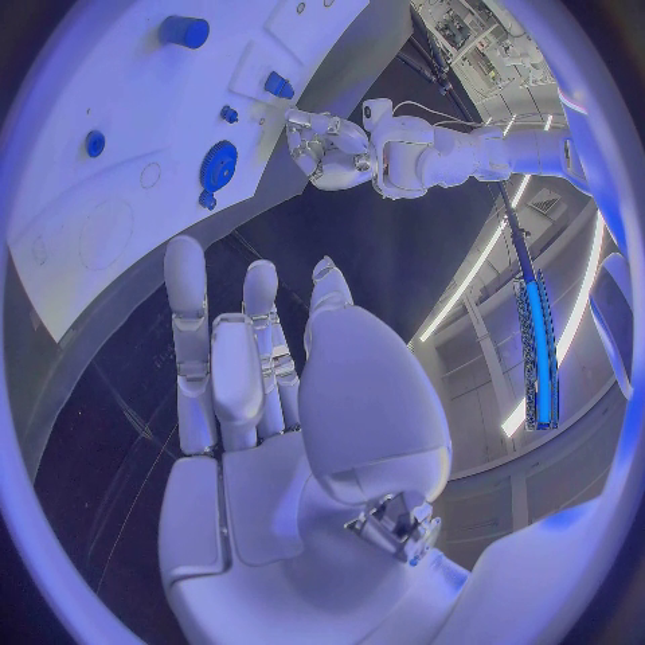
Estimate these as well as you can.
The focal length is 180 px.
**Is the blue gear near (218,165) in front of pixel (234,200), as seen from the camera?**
Yep

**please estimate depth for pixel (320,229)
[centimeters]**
Approx. 94.9 cm

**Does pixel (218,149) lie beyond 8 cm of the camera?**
Yep

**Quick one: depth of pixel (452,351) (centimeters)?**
Approx. 236.5 cm

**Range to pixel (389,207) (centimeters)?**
Approx. 90.6 cm

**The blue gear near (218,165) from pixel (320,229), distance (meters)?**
Approx. 0.828 m

